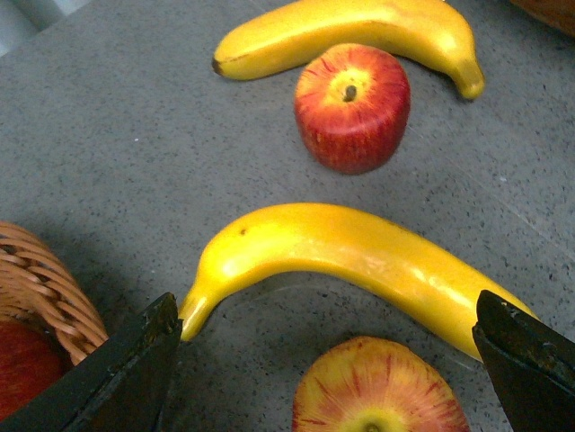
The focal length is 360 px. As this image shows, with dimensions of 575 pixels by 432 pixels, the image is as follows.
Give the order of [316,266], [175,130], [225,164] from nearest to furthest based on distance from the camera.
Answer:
[316,266], [225,164], [175,130]

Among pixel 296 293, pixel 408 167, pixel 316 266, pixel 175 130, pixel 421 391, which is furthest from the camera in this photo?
pixel 175 130

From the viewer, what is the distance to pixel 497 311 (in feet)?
0.292

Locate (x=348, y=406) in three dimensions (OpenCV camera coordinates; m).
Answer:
(0.022, 0.066, 0.128)

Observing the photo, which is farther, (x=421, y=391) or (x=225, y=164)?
(x=225, y=164)

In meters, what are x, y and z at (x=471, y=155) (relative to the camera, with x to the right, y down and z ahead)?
(0.119, -0.043, 0.231)

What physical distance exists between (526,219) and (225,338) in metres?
0.191

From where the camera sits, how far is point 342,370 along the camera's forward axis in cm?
13.4

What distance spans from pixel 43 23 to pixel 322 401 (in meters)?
0.459

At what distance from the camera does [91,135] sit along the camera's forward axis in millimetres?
294

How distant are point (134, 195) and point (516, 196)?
0.255 metres

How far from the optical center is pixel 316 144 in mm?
203

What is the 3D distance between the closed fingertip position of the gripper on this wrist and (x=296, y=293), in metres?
0.114

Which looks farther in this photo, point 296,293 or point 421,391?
point 296,293

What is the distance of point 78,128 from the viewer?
30.0cm

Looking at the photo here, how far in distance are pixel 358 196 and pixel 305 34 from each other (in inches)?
4.92

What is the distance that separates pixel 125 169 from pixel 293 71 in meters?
0.152

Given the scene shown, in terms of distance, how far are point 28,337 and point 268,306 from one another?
0.125 meters

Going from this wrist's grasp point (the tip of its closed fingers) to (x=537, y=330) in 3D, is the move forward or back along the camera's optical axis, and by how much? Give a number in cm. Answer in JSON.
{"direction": "back", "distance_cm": 2.1}

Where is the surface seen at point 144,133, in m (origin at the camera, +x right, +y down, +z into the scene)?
(-0.114, -0.070, 0.284)

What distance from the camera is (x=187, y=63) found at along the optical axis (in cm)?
31.1

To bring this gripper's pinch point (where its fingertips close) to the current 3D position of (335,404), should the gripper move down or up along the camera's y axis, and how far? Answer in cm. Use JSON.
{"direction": "down", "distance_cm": 4.5}

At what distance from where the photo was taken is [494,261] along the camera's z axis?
0.665 ft

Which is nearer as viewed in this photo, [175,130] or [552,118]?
[552,118]

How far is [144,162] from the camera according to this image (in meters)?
0.272

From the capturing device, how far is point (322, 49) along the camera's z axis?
0.266 meters

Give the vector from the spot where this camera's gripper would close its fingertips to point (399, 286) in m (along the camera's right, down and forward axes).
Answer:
(0.045, 0.010, 0.072)
